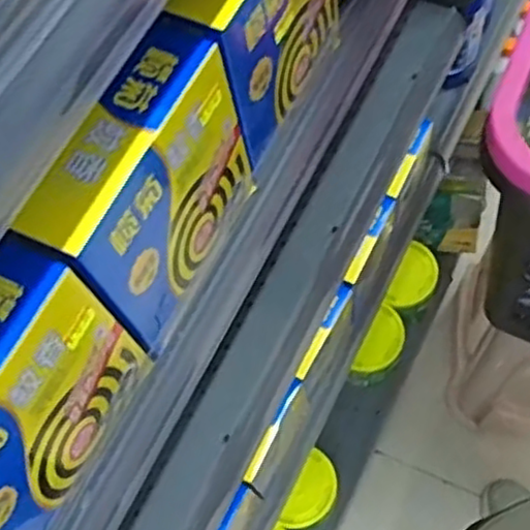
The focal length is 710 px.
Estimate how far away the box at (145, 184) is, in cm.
39.6
